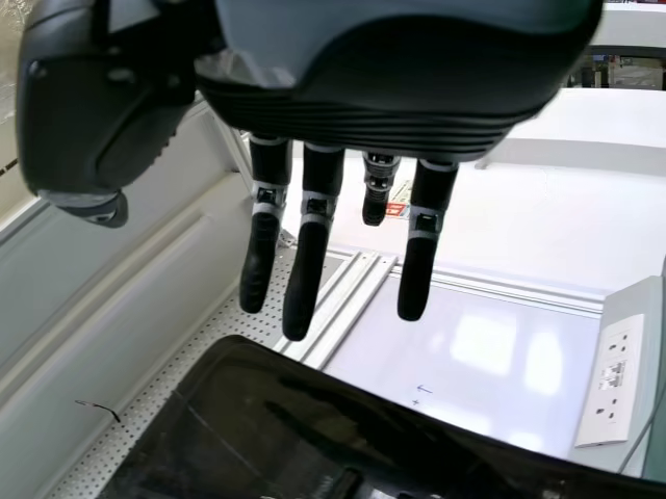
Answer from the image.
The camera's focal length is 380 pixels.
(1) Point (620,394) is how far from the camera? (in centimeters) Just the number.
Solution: 37.4
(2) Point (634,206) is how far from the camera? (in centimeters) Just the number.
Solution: 64.7
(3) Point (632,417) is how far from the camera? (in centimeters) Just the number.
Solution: 33.3
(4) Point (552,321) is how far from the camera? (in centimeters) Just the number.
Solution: 57.9
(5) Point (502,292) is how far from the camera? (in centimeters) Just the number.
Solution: 66.3
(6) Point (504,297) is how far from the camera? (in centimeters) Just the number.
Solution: 65.2
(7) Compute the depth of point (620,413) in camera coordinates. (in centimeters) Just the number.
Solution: 35.1
